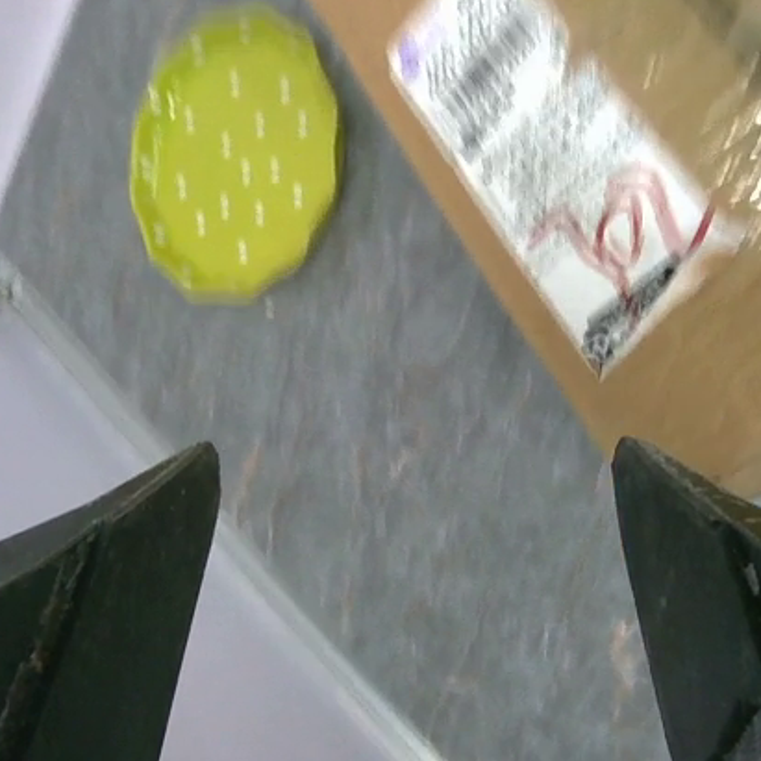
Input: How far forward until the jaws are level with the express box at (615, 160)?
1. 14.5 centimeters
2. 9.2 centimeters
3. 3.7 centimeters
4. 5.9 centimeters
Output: 2. 9.2 centimeters
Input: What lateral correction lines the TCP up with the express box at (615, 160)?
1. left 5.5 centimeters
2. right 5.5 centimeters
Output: 2. right 5.5 centimeters
